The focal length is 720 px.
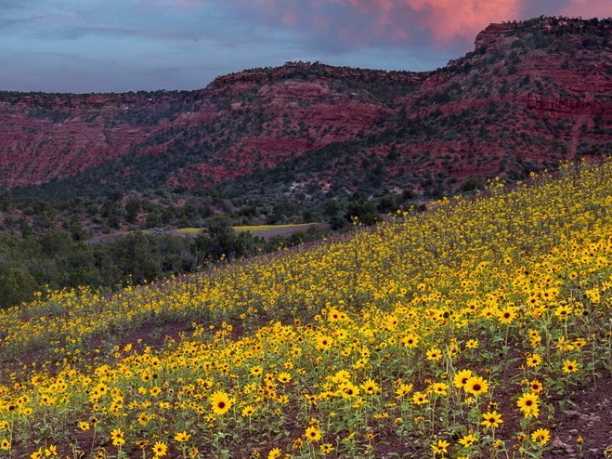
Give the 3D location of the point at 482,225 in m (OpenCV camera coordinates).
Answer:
(3.65, 0.00, 17.28)

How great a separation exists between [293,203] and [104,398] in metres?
54.5

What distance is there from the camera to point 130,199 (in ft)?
234

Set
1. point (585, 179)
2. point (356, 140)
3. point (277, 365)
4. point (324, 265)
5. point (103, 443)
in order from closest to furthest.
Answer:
point (103, 443), point (277, 365), point (324, 265), point (585, 179), point (356, 140)

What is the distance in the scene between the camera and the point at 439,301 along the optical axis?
9223 millimetres

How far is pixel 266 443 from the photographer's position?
20.2 ft

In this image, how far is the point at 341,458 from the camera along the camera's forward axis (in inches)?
217

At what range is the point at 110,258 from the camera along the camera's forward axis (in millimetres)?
37476

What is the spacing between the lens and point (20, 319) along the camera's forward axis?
58.5ft

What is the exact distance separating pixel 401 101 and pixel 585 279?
255ft

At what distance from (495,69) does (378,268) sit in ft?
191

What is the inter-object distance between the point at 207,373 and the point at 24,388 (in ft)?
10.9

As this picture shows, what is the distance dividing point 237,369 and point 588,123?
56.7 m

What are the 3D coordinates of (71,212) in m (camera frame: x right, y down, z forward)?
(-20.85, -1.60, 62.39)

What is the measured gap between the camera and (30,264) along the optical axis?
3824 centimetres

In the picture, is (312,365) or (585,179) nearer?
(312,365)

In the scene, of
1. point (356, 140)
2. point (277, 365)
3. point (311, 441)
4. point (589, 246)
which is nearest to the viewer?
point (311, 441)

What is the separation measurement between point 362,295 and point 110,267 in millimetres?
26157

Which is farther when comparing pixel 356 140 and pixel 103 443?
pixel 356 140

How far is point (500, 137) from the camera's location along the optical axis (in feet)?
196

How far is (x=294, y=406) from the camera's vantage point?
7024 mm

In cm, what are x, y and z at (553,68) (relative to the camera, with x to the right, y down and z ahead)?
(1883, -1254, 6612)

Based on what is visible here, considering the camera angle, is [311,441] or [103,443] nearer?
[311,441]
